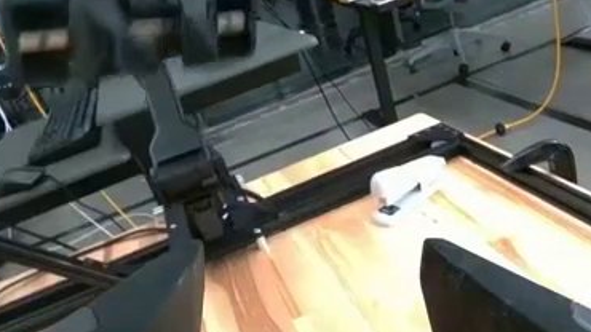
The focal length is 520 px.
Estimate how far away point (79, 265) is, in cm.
65.9
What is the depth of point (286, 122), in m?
3.598
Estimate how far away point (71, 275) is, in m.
0.656
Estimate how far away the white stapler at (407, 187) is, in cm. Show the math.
Real size ≈ 5.5 cm
Opposite edges: (401, 166), (414, 207)
Apparent size = sqrt((414 - 401)^2 + (207 - 166)^2) = 43 px
Depth = focal length * real size / apparent size = 520 * 5.5 / 43 = 66.5 cm
